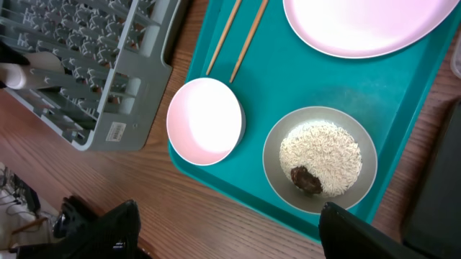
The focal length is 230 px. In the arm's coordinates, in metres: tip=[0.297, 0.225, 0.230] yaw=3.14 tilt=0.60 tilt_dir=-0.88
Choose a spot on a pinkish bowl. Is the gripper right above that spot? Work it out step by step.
Pinkish bowl: pixel (205, 116)
Spot straight below the gripper: (298, 159)
Offset right in the picture ≈ -0.138 m
Offset up in the picture ≈ 0.059 m
Picture right, in the arm's axes = (cos(yaw), sin(yaw)) = (cos(3.14), sin(3.14)) = (-1.000, 0.002)
Picture up, in the arm's axes = (-sin(yaw), cos(yaw)) = (-0.002, -1.000)
Move = offset right · picture right + offset up · picture up = -0.138 · (-1.000, 0.002) + 0.059 · (-0.002, -1.000) = (0.138, -0.059) m
Goal = tip + move = (0.297, 0.225) + (0.138, -0.059) = (0.435, 0.166) m
Distance to move = √(0.138² + (-0.059)²) = 0.150 m
Lined up (within 0.02 m)? 0.150 ≥ 0.02, so no
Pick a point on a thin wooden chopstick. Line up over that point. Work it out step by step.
Thin wooden chopstick: pixel (248, 39)
Spot straight below the gripper: (298, 159)
Offset right in the picture ≈ -0.069 m
Offset up in the picture ≈ 0.169 m
Picture right, in the arm's axes = (cos(yaw), sin(yaw)) = (cos(3.14), sin(3.14)) = (-1.000, 0.002)
Picture up, in the arm's axes = (-sin(yaw), cos(yaw)) = (-0.002, -1.000)
Move = offset right · picture right + offset up · picture up = -0.069 · (-1.000, 0.002) + 0.169 · (-0.002, -1.000) = (0.069, -0.169) m
Goal = tip + move = (0.297, 0.225) + (0.069, -0.169) = (0.366, 0.056) m
Distance to move = √(0.069² + (-0.169)²) = 0.183 m
Already lined up (within 0.02 m)? 0.183 ≥ 0.02, so no
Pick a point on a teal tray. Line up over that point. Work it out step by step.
Teal tray: pixel (290, 78)
Spot straight below the gripper: (298, 159)
Offset right in the picture ≈ -0.011 m
Offset up in the picture ≈ 0.107 m
Picture right, in the arm's axes = (cos(yaw), sin(yaw)) = (cos(3.14), sin(3.14)) = (-1.000, 0.002)
Picture up, in the arm's axes = (-sin(yaw), cos(yaw)) = (-0.002, -1.000)
Move = offset right · picture right + offset up · picture up = -0.011 · (-1.000, 0.002) + 0.107 · (-0.002, -1.000) = (0.011, -0.107) m
Goal = tip + move = (0.297, 0.225) + (0.011, -0.107) = (0.308, 0.118) m
Distance to move = √(0.011² + (-0.107)²) = 0.108 m
Already lined up (within 0.02 m)? 0.108 ≥ 0.02, so no
